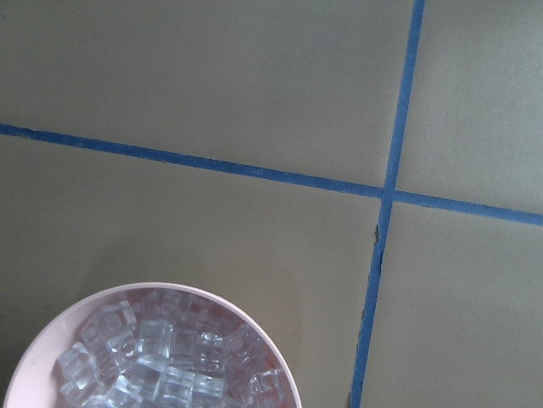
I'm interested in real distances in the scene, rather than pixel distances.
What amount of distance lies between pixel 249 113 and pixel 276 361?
21.6 centimetres

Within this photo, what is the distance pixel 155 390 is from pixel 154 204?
0.157 metres

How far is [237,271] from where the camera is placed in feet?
1.175

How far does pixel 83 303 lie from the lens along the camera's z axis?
26.2 centimetres

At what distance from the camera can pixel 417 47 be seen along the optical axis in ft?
1.199

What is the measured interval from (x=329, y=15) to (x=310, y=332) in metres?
0.294

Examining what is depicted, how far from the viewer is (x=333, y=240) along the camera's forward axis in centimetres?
35.8

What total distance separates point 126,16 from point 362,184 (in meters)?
0.274

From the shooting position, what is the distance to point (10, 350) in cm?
35.9

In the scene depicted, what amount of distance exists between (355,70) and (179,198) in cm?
20.2

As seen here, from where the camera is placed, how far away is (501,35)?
0.364 m

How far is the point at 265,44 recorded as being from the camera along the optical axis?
14.52 inches

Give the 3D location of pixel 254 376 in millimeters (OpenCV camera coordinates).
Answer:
(-14, 136, 306)

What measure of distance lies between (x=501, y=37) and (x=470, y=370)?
306 mm

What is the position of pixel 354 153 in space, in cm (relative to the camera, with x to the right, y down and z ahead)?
(7.5, -4.5, 36.2)

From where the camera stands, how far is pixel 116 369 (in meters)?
0.297

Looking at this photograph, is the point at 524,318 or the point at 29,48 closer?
the point at 524,318

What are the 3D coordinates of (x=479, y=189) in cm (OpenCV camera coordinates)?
(18.9, -1.2, 35.7)

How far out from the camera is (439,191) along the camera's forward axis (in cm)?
35.8
